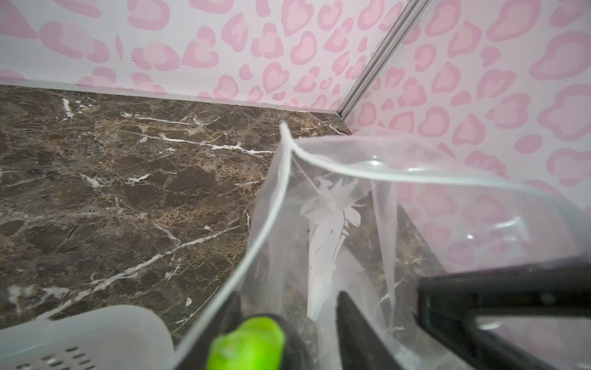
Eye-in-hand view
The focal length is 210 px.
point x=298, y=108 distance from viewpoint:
59.2 centimeters.
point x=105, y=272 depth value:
22.7 centimeters.
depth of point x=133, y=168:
30.3 centimeters.
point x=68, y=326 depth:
12.6 centimeters.
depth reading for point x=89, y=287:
21.6 centimeters.
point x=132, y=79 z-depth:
39.0 centimeters.
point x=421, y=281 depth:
8.0 centimeters.
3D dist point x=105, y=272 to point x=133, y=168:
13.7 centimeters.
